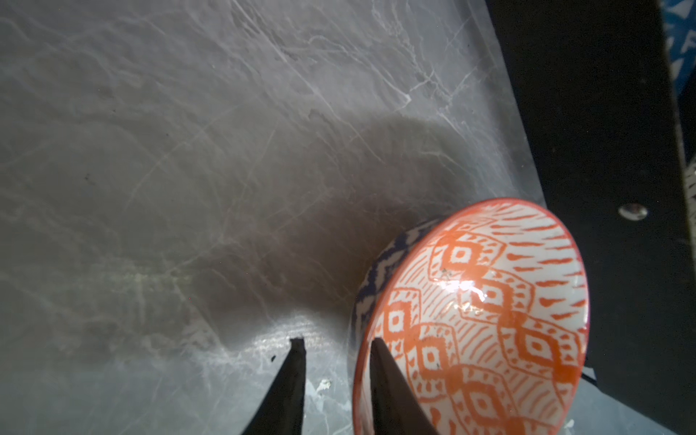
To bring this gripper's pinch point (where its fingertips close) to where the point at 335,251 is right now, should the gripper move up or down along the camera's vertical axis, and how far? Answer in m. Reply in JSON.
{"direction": "up", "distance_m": 0.032}

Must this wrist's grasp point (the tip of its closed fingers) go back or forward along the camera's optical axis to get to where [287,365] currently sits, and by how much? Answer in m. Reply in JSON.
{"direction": "back", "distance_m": 0.018}

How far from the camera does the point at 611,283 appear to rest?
0.437 feet

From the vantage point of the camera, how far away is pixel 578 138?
11.4 centimetres

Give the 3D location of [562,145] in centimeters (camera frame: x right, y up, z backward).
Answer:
(11.1, 3.1, -12.1)

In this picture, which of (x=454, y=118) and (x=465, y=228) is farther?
(x=454, y=118)

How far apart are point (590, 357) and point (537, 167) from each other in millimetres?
138

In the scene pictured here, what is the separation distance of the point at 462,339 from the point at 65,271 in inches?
7.37

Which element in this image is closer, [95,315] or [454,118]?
[95,315]

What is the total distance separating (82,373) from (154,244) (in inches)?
2.12

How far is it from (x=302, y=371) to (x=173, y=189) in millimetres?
83

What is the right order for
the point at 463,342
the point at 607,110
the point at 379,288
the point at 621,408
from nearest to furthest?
the point at 379,288, the point at 607,110, the point at 463,342, the point at 621,408

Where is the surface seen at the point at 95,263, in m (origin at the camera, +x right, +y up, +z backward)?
(-0.095, -0.018, -0.094)

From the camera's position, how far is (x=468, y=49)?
0.146 meters

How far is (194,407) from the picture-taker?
111 mm

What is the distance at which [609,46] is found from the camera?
0.301 feet

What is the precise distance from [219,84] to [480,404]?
190 millimetres

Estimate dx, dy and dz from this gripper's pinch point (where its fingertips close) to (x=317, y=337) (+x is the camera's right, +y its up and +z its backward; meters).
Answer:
(-0.011, -0.010, -0.034)

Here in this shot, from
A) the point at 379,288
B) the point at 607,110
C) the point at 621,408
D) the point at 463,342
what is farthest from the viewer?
the point at 621,408

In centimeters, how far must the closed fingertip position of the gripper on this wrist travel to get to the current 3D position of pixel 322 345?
3.9

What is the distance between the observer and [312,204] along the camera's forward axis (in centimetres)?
12.1

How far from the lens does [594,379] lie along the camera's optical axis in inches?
7.02

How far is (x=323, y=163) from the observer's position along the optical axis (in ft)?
0.398

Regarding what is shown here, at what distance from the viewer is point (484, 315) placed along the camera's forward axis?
0.139 m

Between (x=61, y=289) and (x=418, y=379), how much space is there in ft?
0.536

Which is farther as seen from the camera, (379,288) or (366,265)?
(366,265)

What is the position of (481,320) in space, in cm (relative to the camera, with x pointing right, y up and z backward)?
(8.2, -5.7, -14.0)
